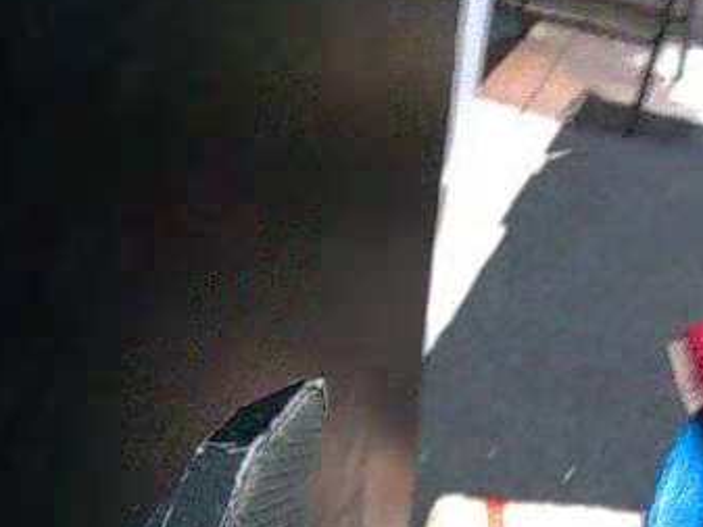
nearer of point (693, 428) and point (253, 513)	Point (253, 513).
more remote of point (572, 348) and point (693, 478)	Point (572, 348).
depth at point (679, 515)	19.0 centimetres.
